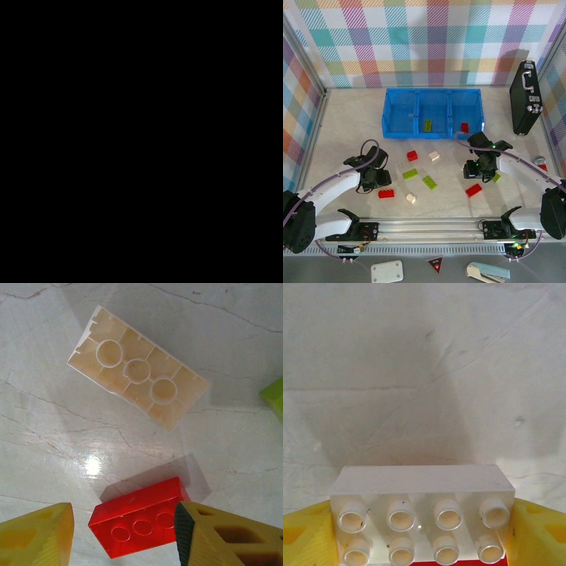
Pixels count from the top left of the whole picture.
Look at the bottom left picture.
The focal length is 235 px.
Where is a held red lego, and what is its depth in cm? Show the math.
Location: (137, 518)
Opposite edges: (132, 492), (151, 547)
Size in the image = sqrt((151 - 132)^2 + (547 - 492)^2) = 58 px
Physical size ≈ 3.7 cm
Depth = focal length * physical size / size in the image = 235 * 3.7 / 58 = 15.0 cm
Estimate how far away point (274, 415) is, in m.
0.132
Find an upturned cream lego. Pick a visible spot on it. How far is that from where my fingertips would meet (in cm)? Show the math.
Where the fingertips would meet: at (124, 515), depth ≈ 9.3 cm
Upturned cream lego: at (137, 394), depth ≈ 12.2 cm
Forward = object depth - fingertip depth = 12.2 - 9.3 = 2.9 cm
Right of the fingertips ≈ 0.8 cm
Down from the fingertips ≈ -5.2 cm
Straight-line distance = sqrt(forward^2 + right^2 + down^2) = sqrt(2.9^2 + 0.8^2 + (-5.2)^2) = 6.0 cm
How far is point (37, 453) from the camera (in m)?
0.166
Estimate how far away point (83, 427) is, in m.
0.153
